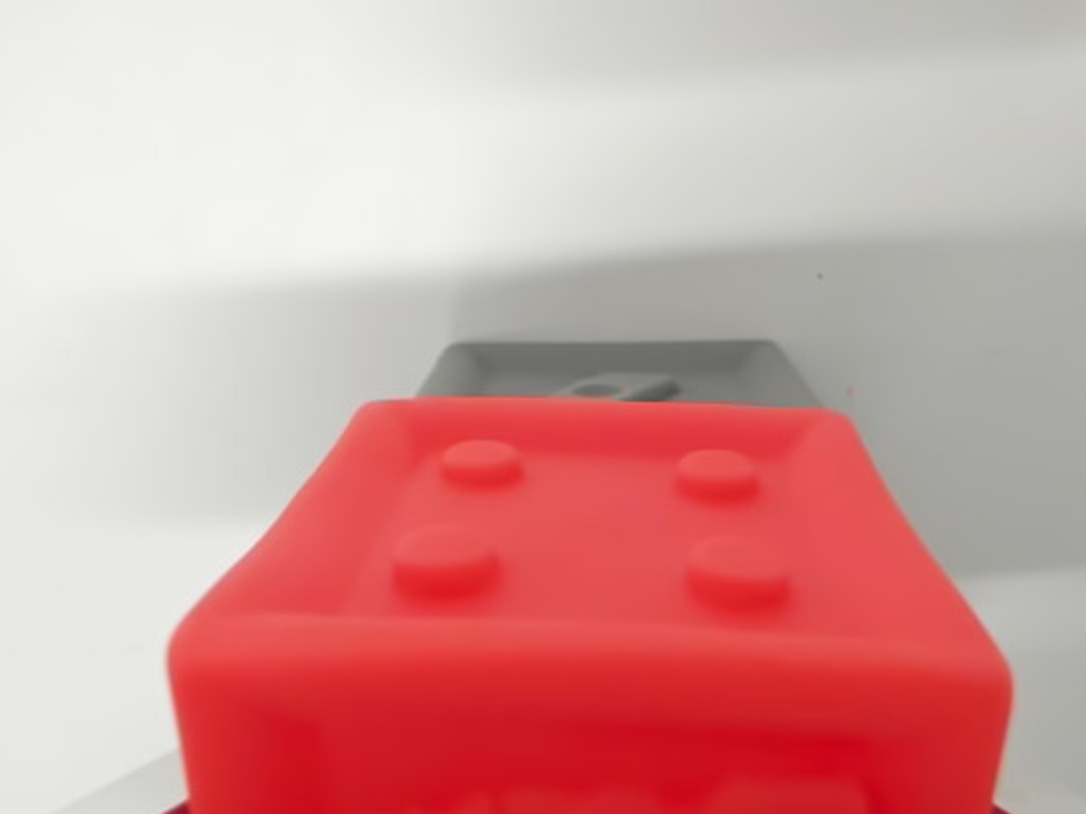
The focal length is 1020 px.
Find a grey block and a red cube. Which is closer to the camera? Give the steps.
Grey block: pixel (737, 370), depth ≈ 15.8 cm
Red cube: pixel (550, 648), depth ≈ 6.7 cm
Comparison: 6.7 < 15.8
Closer to the camera: red cube
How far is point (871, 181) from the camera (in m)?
0.158
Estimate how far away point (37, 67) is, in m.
0.155
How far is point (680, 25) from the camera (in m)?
0.152
